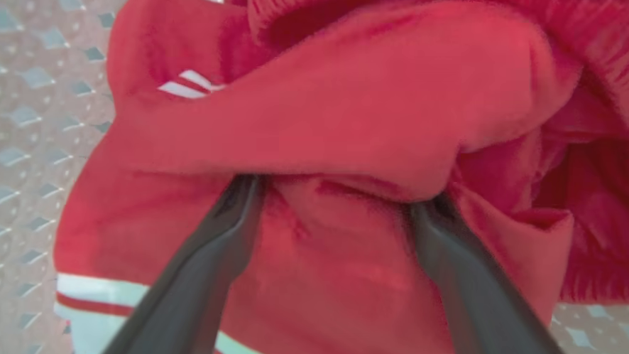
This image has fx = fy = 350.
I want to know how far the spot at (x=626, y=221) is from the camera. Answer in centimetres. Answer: 12.1cm
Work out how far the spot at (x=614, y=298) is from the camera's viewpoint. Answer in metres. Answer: 0.118m
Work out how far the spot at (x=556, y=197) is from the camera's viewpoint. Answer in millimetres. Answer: 136mm
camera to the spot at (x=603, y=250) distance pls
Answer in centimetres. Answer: 12.6cm
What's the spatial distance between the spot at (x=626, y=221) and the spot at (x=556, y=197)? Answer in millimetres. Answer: 24mm
